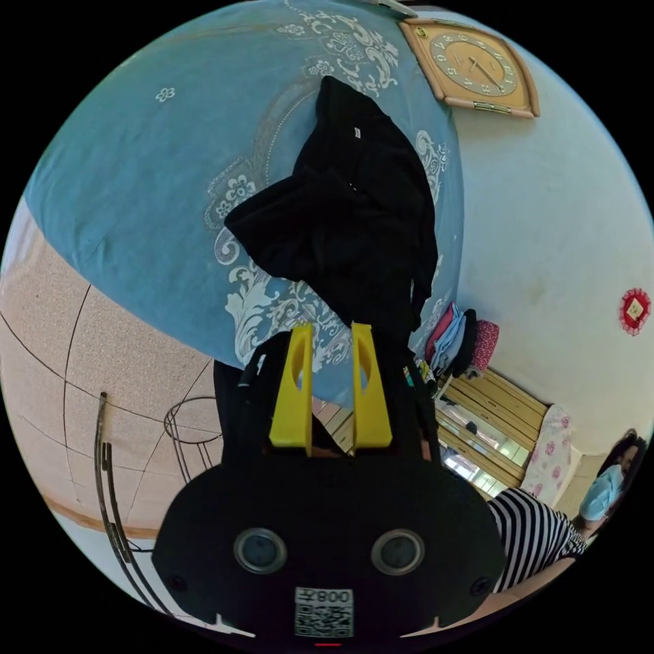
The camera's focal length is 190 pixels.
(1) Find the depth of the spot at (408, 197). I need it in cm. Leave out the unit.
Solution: 37.6
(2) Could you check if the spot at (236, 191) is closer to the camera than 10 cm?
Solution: nope
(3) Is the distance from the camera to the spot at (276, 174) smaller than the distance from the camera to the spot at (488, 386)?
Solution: yep
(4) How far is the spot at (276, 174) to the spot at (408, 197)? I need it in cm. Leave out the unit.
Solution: 32.5
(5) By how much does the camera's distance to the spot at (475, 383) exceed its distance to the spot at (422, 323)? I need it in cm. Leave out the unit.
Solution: 68.6
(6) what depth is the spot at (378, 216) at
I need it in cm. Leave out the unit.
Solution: 37.1
